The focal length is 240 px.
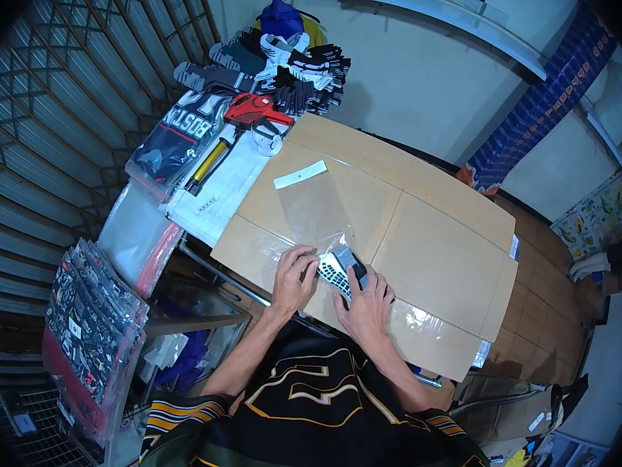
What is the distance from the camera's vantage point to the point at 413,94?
1321mm

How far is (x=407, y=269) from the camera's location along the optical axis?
537mm

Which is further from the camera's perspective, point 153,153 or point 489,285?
point 153,153

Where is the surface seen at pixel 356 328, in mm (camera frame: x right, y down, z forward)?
(88, 183, 430)

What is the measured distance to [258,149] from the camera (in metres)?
0.66

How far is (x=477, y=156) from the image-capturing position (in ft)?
4.01

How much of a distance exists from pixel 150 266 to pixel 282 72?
78.4 centimetres

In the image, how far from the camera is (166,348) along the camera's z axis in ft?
1.95

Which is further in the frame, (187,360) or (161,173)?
(187,360)

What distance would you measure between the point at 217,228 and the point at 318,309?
327mm

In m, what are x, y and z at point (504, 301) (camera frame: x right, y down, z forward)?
(0.552, 0.189, 0.491)

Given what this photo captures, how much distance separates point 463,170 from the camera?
1.38m

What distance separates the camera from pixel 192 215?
604mm

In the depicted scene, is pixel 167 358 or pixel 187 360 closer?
pixel 167 358

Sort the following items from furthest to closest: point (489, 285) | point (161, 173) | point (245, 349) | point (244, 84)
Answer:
1. point (244, 84)
2. point (161, 173)
3. point (489, 285)
4. point (245, 349)

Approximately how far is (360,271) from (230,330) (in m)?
1.11

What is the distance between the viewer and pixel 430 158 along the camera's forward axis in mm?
1686

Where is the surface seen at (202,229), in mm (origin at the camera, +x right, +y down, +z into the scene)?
(-290, -11, 592)

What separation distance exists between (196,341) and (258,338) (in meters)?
0.60

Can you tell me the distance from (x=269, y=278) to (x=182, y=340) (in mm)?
453

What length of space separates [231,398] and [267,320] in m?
0.18

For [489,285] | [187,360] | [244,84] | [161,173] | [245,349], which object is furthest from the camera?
[187,360]

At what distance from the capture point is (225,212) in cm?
60.8
